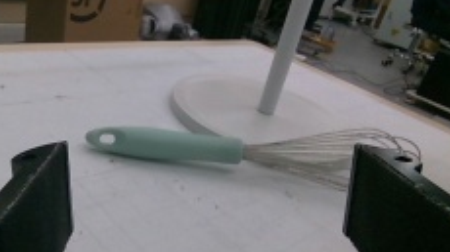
<question>Scanning the image like a line of English text, which would you come to first, the whisk or the mint-green handle?</question>
<answer>The mint-green handle</answer>
<question>To put the mint-green handle on the opposite side of the whisk in the camera's view, should it be moved right or left?</question>
<answer>Right</answer>
